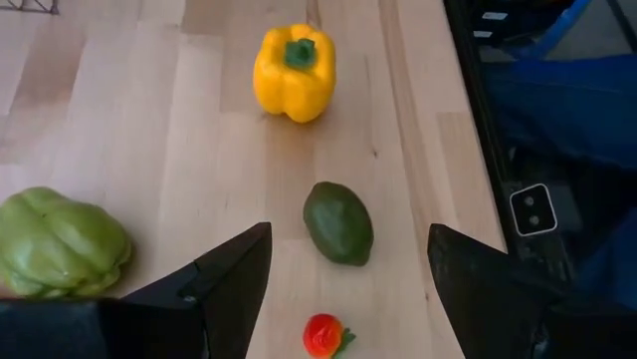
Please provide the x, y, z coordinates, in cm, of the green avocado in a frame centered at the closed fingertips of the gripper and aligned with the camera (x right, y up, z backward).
0.4, -1.3, -14.3
